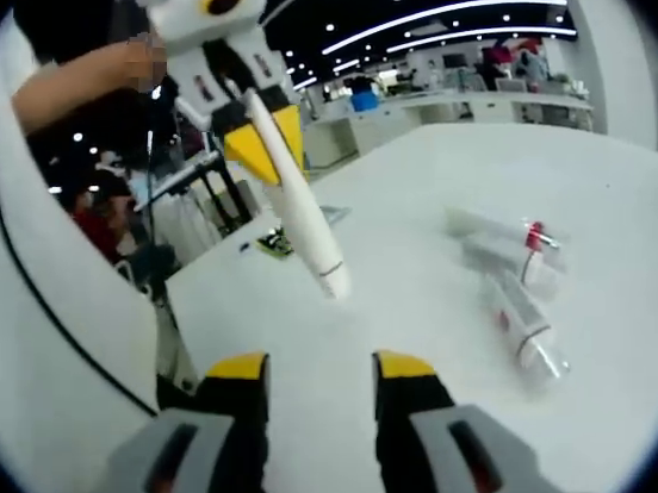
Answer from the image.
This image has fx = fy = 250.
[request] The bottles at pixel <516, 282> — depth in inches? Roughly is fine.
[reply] 6 inches from the camera.
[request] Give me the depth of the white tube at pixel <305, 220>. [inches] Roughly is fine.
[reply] Around 7 inches.
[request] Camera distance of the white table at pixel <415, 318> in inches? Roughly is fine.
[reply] I'd estimate 8 inches.
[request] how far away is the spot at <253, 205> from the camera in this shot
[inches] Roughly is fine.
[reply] Depth: 81 inches.
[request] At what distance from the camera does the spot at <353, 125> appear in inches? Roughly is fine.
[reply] Its depth is about 112 inches.
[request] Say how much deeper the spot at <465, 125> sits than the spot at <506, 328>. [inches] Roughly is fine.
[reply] Just about 25 inches.
